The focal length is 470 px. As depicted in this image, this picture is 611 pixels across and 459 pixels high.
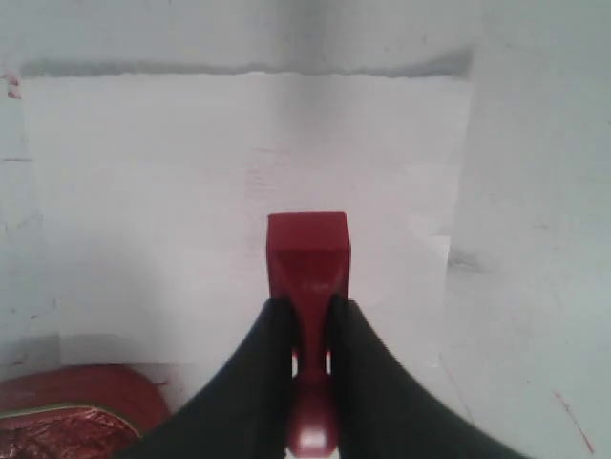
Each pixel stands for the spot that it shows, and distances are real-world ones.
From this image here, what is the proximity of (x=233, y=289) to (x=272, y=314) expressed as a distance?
3.01 inches

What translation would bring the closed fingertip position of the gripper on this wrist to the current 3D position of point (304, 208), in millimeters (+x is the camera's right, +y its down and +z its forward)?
(-2, -32, 49)

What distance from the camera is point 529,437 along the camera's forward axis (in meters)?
0.201

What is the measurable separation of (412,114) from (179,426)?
0.409 ft

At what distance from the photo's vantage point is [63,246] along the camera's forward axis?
171 mm

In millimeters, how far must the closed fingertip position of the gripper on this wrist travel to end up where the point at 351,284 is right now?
61

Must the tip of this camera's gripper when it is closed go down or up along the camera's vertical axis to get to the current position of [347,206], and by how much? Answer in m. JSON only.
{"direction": "up", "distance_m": 0.033}

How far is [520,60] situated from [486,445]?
0.131 metres

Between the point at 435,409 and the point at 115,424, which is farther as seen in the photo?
the point at 115,424

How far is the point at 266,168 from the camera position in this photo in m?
0.164

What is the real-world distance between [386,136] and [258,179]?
47 mm

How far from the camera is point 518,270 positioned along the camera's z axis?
177 mm

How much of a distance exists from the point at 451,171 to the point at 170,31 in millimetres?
105

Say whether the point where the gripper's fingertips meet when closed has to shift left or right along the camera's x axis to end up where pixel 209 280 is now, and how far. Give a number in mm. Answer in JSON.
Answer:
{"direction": "left", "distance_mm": 37}

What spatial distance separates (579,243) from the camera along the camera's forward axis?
0.175 metres

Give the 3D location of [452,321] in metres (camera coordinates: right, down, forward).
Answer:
(0.058, 0.044, 0.184)

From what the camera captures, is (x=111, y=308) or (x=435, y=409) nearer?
(x=435, y=409)

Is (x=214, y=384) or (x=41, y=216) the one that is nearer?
(x=214, y=384)

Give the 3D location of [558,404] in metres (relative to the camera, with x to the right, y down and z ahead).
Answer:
(0.105, 0.081, 0.196)

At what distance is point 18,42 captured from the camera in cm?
15.1

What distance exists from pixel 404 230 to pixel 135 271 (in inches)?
3.95

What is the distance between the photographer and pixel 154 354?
0.607 feet

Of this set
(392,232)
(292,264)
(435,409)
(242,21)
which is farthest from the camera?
(392,232)

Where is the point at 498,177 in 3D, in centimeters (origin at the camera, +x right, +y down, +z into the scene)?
(6.9, -1.1, 16.7)

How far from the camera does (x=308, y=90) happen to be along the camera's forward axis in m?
0.157

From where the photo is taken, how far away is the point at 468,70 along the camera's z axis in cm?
15.6

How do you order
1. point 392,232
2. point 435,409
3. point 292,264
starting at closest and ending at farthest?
point 435,409 < point 292,264 < point 392,232
